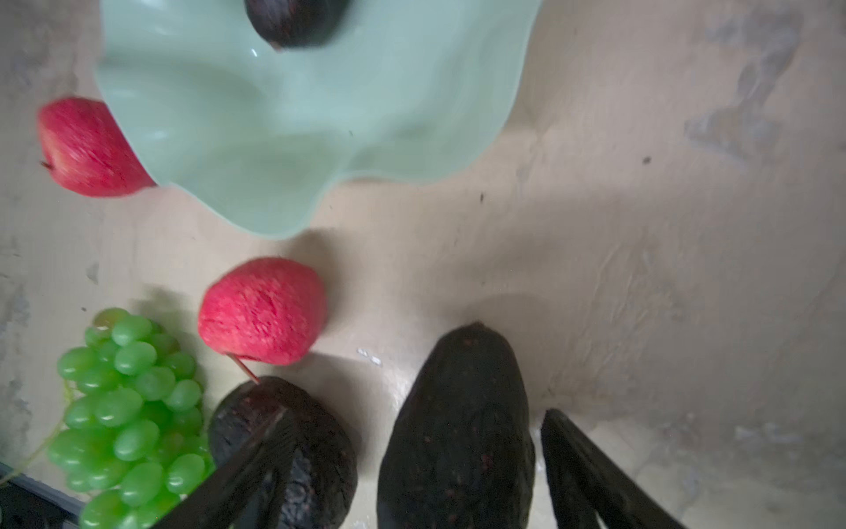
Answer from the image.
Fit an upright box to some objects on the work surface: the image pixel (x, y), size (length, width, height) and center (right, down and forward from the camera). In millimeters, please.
red apple: [271, 310]; [44, 41, 54]; [-70, 19, 151] mm

